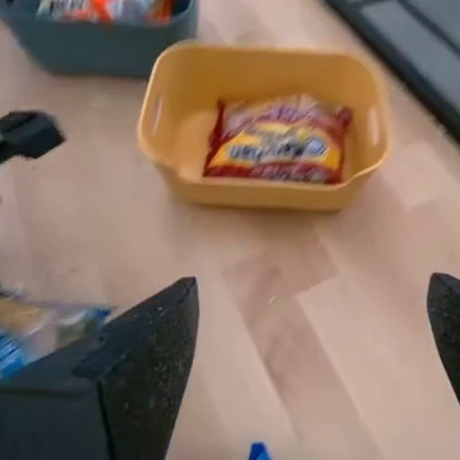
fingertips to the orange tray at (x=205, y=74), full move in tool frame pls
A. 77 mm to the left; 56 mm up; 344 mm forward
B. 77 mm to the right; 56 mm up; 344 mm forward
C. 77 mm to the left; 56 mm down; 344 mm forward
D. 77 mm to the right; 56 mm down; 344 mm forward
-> A. 77 mm to the left; 56 mm up; 344 mm forward
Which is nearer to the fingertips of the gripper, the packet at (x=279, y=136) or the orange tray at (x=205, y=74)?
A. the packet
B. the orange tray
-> A. the packet
